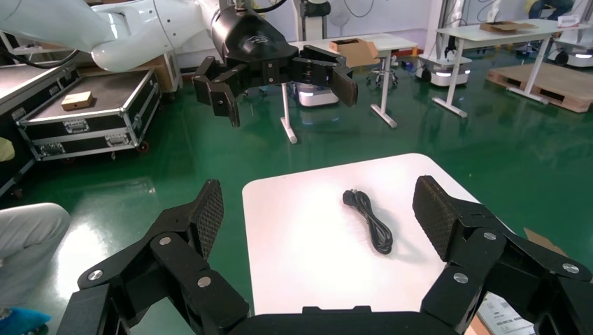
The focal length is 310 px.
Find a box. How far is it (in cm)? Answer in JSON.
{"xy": [356, 49], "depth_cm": 234.9}
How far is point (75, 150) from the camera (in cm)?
237.9
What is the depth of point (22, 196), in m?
2.18
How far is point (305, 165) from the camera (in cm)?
235.5
